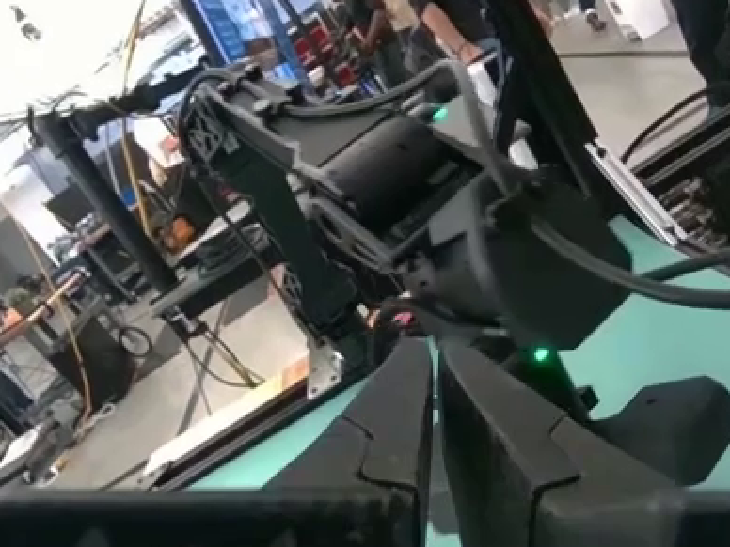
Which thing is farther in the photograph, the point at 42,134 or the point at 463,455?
the point at 42,134

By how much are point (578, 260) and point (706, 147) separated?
2.144 ft

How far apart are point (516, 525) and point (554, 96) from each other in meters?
0.711

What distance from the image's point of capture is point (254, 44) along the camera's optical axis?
1.222 m

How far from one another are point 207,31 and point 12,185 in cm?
472.2

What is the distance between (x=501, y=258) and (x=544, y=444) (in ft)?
0.539

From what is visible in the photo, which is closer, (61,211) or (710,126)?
(710,126)

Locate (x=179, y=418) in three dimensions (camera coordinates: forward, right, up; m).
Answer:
(3.659, -1.099, -0.858)

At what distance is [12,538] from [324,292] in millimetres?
658

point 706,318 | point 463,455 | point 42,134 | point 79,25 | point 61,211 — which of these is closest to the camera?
point 463,455

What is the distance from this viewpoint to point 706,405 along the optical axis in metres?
0.256

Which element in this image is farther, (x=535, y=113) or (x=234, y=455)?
(x=234, y=455)

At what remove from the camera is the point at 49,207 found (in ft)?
16.357

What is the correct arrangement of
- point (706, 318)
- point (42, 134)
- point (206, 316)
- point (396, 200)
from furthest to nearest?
point (206, 316), point (42, 134), point (706, 318), point (396, 200)

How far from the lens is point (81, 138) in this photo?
1210 millimetres

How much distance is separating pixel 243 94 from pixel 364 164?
17.5cm

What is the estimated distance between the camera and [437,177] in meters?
0.311

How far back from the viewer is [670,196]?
30.02 inches

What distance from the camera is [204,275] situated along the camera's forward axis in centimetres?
124.4

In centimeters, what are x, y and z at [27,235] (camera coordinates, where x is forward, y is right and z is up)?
(497.0, -273.8, 30.8)

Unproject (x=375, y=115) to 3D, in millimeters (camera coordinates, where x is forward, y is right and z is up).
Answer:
(342, 6, 89)

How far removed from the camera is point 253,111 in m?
0.412

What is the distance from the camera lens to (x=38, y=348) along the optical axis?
15.996ft
